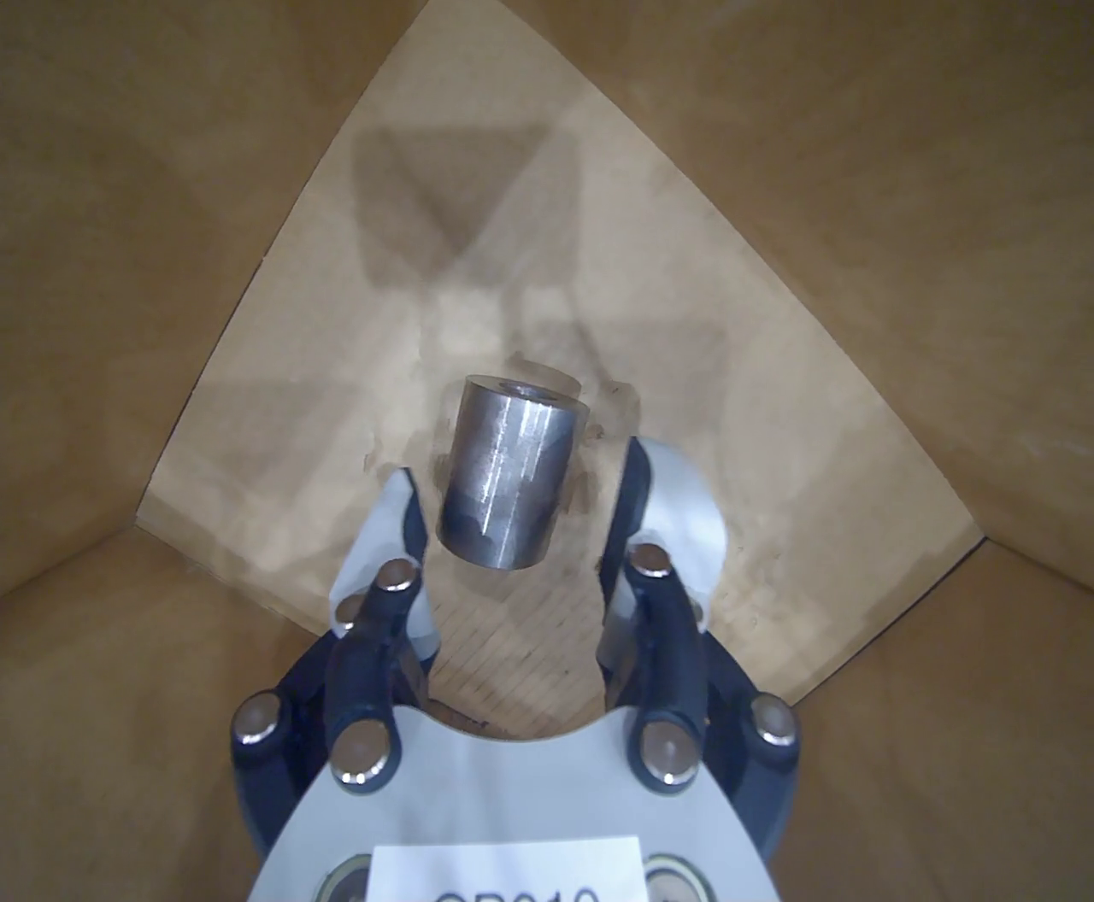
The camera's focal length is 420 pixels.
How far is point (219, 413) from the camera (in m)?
0.141
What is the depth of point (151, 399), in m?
0.120
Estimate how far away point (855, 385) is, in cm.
14.0
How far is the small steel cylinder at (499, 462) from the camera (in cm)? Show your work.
Physical size ≈ 3.1 cm
Edge pixels: (450, 450), (566, 480)
Size in pixels = sqrt((566 - 450)^2 + (480 - 450)^2) = 120 px
Depth = focal length * physical size / size in pixels = 420 * 3.1 / 120 = 10.8 cm
